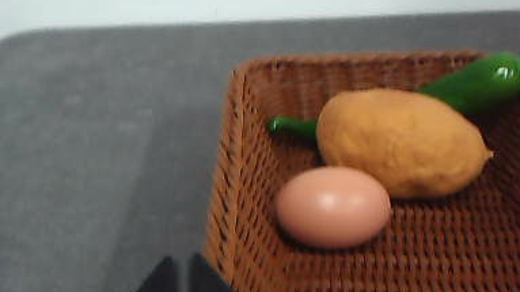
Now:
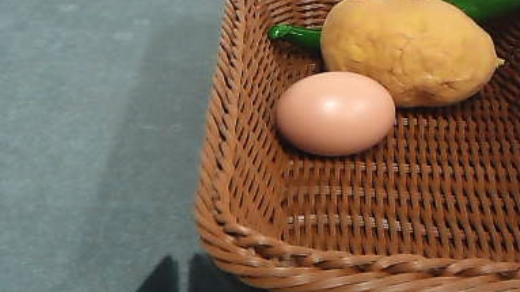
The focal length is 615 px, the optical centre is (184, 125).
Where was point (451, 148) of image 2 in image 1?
[447, 239]
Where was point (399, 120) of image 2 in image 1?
[396, 211]
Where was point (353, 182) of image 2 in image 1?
[353, 276]
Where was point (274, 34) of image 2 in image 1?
[272, 126]
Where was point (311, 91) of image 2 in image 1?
[309, 186]
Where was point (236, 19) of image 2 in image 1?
[235, 116]
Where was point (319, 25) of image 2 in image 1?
[315, 116]
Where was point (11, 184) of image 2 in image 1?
[18, 280]
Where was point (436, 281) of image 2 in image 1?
out of view
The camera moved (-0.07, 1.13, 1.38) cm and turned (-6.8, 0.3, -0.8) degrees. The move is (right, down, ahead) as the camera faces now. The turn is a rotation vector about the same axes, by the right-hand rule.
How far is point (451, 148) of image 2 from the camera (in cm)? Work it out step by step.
Match in image 1: (447, 239)
Lens distortion: small
Without the rotation = (447, 239) rotated by (6.8, -0.3, 0.8) degrees = (438, 168)
Parallax in y = 168 - 148 = 20 px
Pixels from centre = 168 - 125 = 43 px
Depth = (focal length · move down - pixels from centre · move ahead) / parallax = (615 · 1.13 - 43 · 1.38) / 20 = (694.95 - 59.34) / 20 = 635.61 / 20 = 31.8 cm
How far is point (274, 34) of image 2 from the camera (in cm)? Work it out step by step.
Match in image 1: (272, 126)
Lens distortion: small
Without the rotation = (272, 126) rotated by (6.8, -0.3, 0.8) degrees = (270, 54)
Parallax in y = 54 - 34 = 20 px
Pixels from centre = 54 - 125 = -71 px
Depth = (focal length · move down - pixels from centre · move ahead) / parallax = (615 · 1.13 - (-71) · 1.38) / 20 = (694.95 - (-97.98)) / 20 = 792.93 / 20 = 39.6 cm
